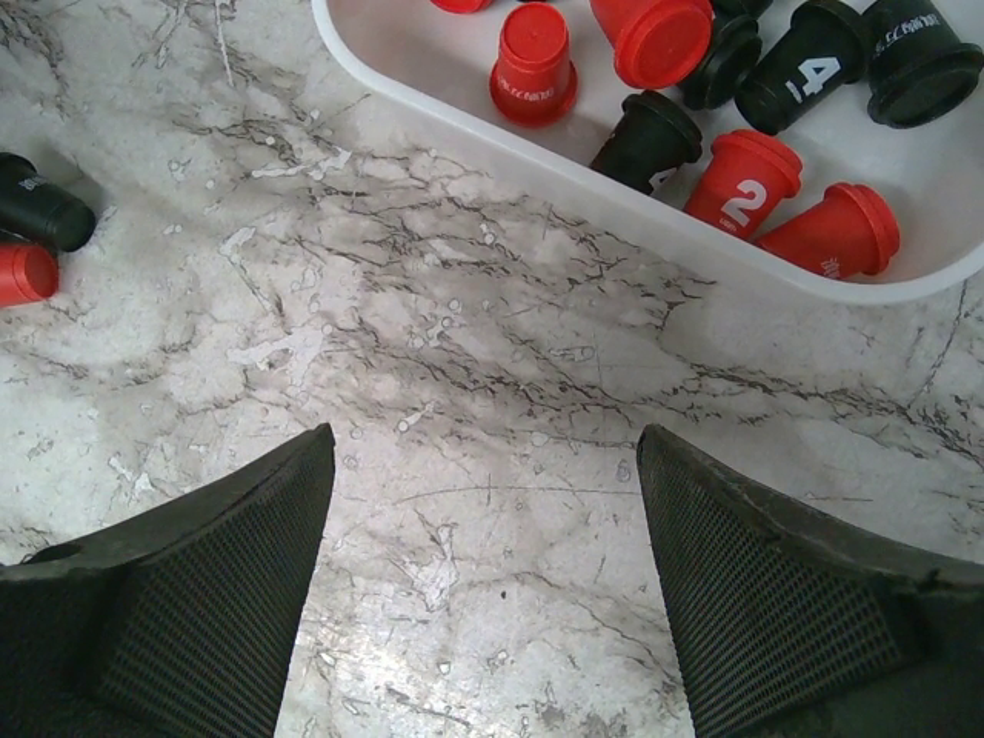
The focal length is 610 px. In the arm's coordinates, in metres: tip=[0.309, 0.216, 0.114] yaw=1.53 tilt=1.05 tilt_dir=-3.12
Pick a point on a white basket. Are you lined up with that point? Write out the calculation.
White basket: pixel (428, 57)
Spot straight below the gripper: (510, 457)
Offset right in the picture ≈ -0.034 m
Offset up in the picture ≈ 0.176 m
Picture right, in the arm's axes = (cos(yaw), sin(yaw)) = (cos(1.53), sin(1.53)) = (0.041, 0.999)
Picture up, in the arm's axes = (-sin(yaw), cos(yaw)) = (-0.999, 0.041)
Move = offset right * picture right + offset up * picture up = -0.034 * (0.041, 0.999) + 0.176 * (-0.999, 0.041) = (-0.177, -0.027) m
Goal = tip + move = (0.309, 0.216) + (-0.177, -0.027) = (0.132, 0.189) m
Distance to move = sqrt((-0.177)^2 + (-0.027)^2) = 0.179 m
Lined up (within 0.02 m)? 0.179 >= 0.02, so no
